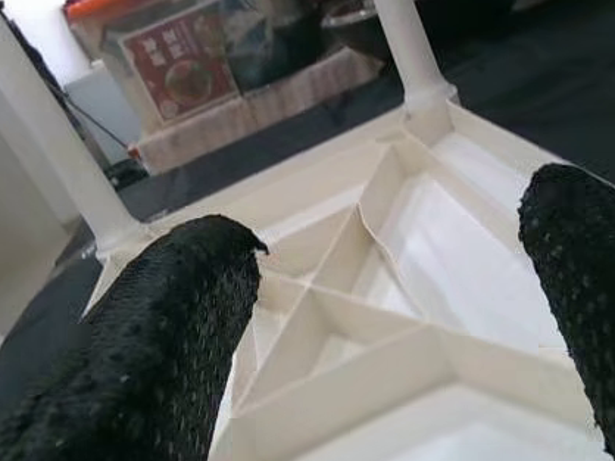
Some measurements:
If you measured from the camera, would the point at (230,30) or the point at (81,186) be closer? point at (81,186)
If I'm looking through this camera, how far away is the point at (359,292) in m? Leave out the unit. 0.369
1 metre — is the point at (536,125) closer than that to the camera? yep
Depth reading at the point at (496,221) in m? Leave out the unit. 0.373
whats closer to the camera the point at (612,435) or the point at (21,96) point at (612,435)
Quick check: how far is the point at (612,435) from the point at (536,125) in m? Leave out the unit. 0.463
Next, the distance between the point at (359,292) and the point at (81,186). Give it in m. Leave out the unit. 0.306
